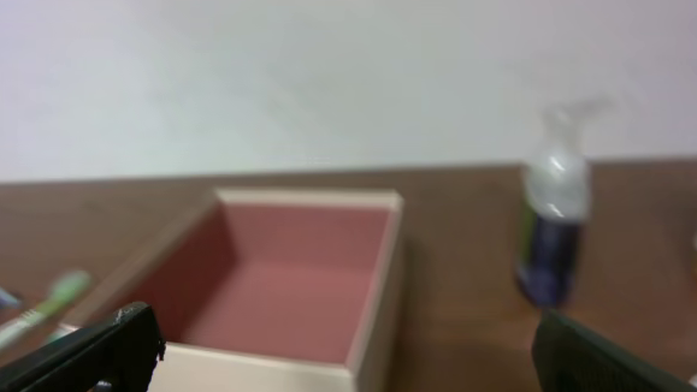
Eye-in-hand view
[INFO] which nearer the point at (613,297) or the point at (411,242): the point at (613,297)
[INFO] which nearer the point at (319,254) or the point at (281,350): the point at (281,350)
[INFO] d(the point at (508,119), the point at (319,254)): 339 millimeters
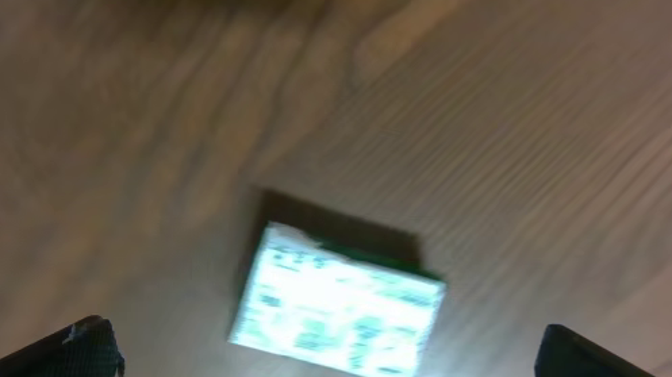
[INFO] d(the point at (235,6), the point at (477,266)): 176 millimeters
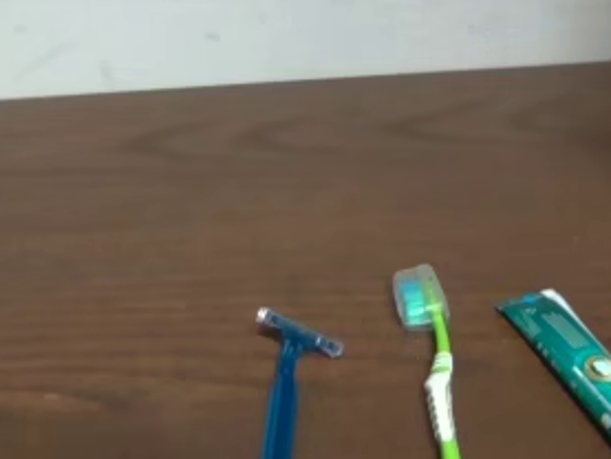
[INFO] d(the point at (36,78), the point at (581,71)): 468 millimeters
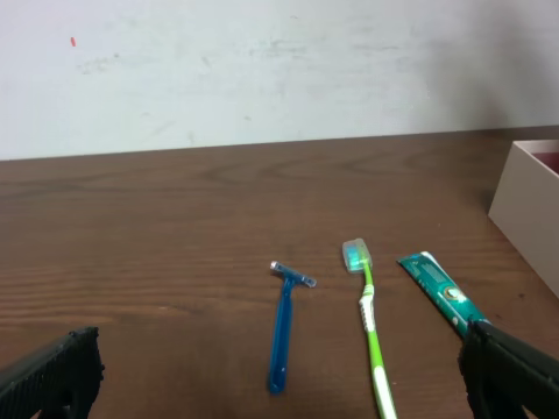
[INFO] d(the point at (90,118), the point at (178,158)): 145 millimeters
